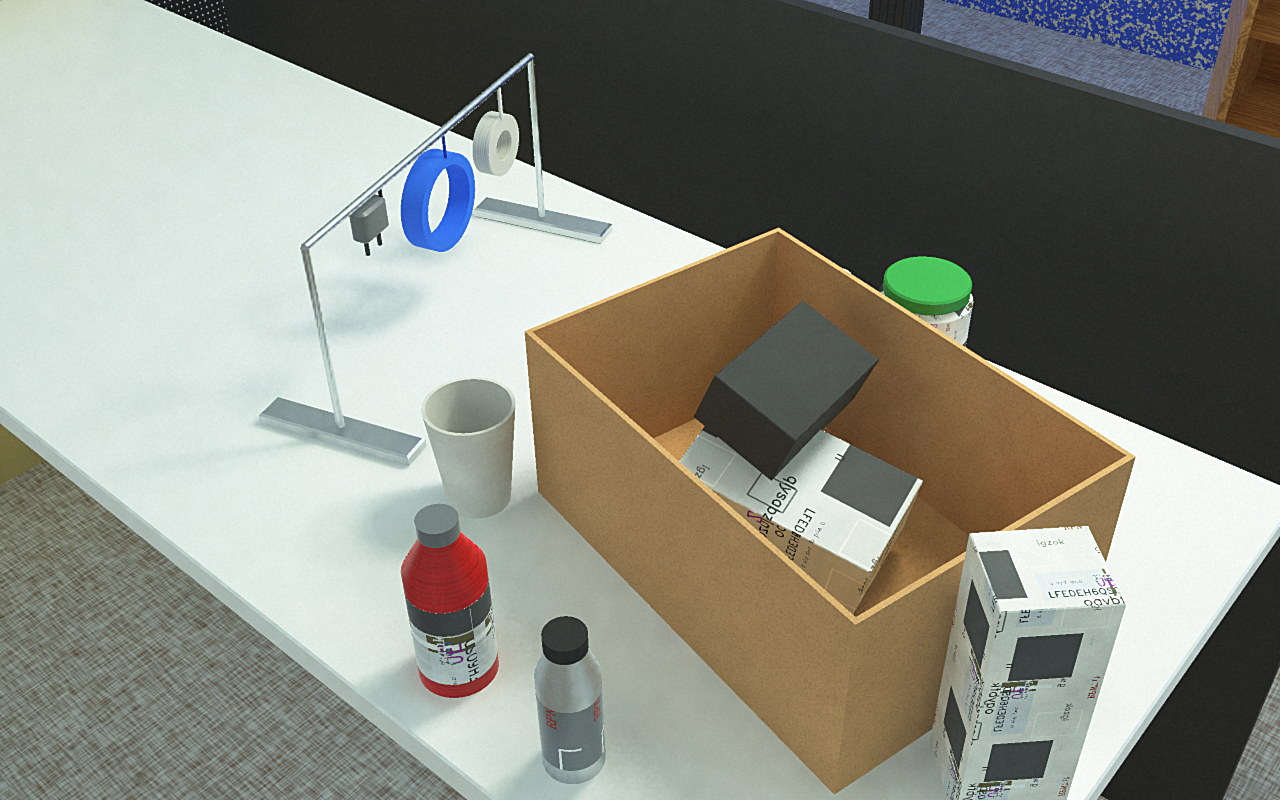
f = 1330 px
> Who's closer to the camera, the bottle at (569, 703) or the spot at (625, 277)?
The bottle at (569, 703)
> Who's closer to the camera, the spot at (301, 295) or the box at (1024, 663)?
The box at (1024, 663)
> Who's closer to the camera, the spot at (670, 546) or the spot at (931, 192)?
The spot at (670, 546)
> Who's closer to the camera, the spot at (59, 273) or the spot at (623, 353)?
The spot at (623, 353)
> For this image, determine the depth of the spot at (625, 285).
1.40 meters
